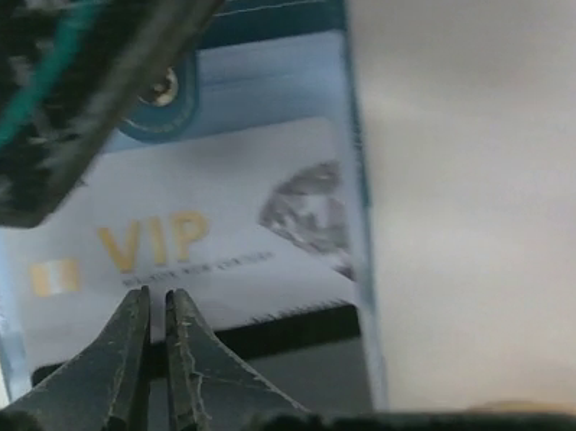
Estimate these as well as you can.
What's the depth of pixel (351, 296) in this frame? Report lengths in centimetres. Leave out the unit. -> 16.6
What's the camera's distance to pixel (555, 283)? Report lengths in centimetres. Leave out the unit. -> 19.9
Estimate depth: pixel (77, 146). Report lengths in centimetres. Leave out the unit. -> 6.4
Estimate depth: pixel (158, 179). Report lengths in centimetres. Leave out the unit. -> 14.7
